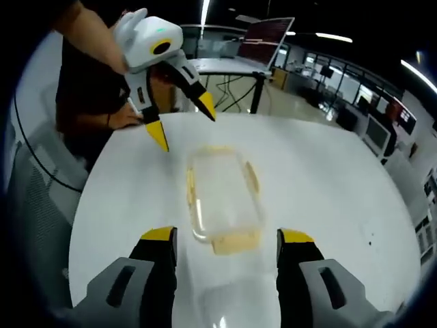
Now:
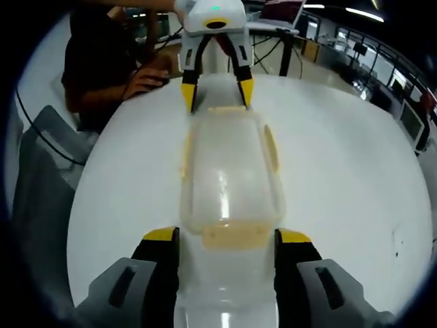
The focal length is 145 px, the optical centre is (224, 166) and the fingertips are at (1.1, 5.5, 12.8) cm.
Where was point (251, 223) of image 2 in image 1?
[243, 229]
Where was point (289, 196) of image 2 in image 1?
[269, 210]
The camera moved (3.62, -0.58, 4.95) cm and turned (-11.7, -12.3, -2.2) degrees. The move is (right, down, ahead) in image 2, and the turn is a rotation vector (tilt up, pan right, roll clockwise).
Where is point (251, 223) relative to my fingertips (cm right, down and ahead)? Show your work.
In image 1: (243, 229)
Lens distortion: too large to triangulate
Depth by eye ≈ 13.6 cm
Right of the camera ≈ 2.7 cm
Down from the camera ≈ 5.7 cm
Offset = (right, down, depth) - fingertips = (2.7, 5.7, 13.6) - (1.1, 5.5, 12.8) = (1.6, 0.2, 0.8) cm
Between the fingers? maybe
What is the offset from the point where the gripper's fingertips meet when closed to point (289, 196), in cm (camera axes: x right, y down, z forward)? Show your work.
In image 1: (269, 210)
Lens distortion: too large to triangulate
Depth by eye ≈ 15.1 cm
Right of the camera ≈ 7.5 cm
Down from the camera ≈ 3.5 cm
Offset = (right, down, depth) - fingertips = (7.5, 3.5, 15.1) - (1.1, 5.5, 12.8) = (6.4, -2.0, 2.3) cm
Between the fingers? no
